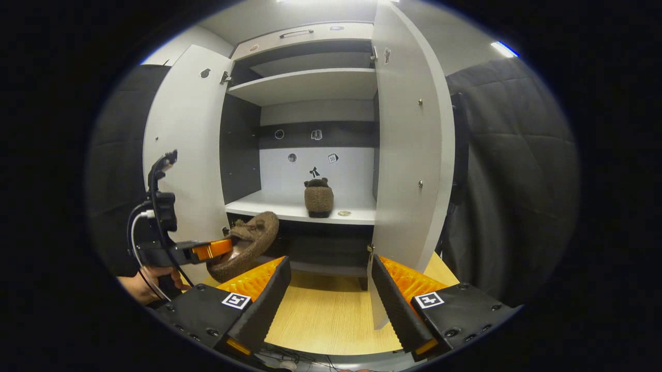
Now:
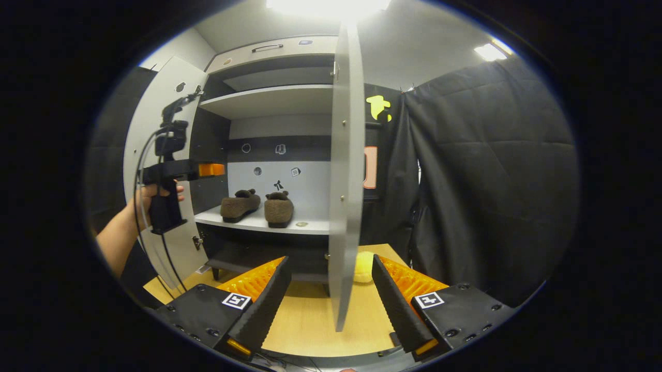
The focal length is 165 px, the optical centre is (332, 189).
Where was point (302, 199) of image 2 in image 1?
[342, 187]
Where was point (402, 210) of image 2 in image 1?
hidden
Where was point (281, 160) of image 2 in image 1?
[317, 146]
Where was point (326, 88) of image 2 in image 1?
[365, 72]
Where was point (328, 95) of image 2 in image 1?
[368, 79]
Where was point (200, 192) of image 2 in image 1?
[231, 180]
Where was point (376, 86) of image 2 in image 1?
hidden
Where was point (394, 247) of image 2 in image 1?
hidden
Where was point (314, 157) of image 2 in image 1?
[352, 143]
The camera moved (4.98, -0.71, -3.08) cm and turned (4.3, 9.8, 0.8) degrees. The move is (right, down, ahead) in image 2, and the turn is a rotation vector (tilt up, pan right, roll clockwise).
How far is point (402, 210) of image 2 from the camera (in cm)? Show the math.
Match in image 1: hidden, so can't triangulate
Estimated depth ≈ 115.6 cm
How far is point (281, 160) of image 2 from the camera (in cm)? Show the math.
Match in image 1: (317, 146)
Lens distortion: too large to triangulate
Estimated depth ≈ 74.6 cm
